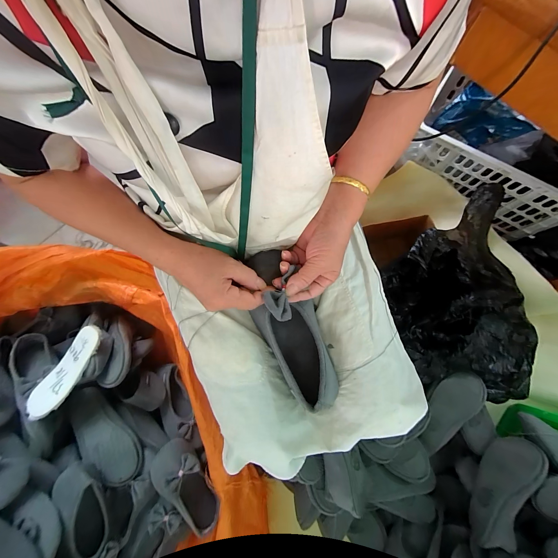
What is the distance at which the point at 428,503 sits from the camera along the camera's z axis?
0.614 meters

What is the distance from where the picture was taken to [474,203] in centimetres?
66.3

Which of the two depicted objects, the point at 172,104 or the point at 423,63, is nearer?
the point at 172,104

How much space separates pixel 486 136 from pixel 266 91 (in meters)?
0.774

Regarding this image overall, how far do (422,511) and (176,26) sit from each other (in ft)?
3.145

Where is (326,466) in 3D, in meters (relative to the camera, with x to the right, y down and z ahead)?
(0.092, 0.366, 0.473)

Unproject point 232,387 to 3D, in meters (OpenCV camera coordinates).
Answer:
(-0.065, 0.150, 0.336)

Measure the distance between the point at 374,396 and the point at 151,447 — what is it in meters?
0.585

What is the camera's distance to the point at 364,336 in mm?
348

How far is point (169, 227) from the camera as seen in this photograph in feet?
0.972

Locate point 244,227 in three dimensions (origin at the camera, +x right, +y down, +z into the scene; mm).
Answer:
(-39, -59, 278)

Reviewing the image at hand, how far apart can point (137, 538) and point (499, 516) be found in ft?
2.572

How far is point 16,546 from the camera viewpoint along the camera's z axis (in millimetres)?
412

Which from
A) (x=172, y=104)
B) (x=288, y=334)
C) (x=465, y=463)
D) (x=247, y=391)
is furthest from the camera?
(x=465, y=463)

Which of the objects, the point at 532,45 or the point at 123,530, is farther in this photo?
the point at 123,530

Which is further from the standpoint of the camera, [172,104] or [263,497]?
[263,497]

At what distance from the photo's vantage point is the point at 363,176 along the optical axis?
299 mm

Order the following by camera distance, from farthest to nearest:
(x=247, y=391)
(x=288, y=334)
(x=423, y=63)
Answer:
1. (x=288, y=334)
2. (x=247, y=391)
3. (x=423, y=63)

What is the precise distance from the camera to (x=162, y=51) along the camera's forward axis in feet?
0.507

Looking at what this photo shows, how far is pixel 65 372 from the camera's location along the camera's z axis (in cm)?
55.1

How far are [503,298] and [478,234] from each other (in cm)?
19.1

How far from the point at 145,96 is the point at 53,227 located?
1331 millimetres

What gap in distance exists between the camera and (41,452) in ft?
1.725
